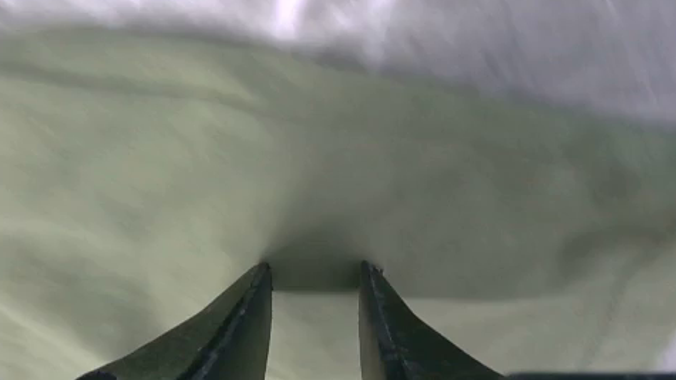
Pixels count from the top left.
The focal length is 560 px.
The gripper must shift which way to line up with the green cloth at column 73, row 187, left or right?
(A) right
(B) left

B

How far in front of the end effector tip, along its axis, is the green cloth?

0.009 m.

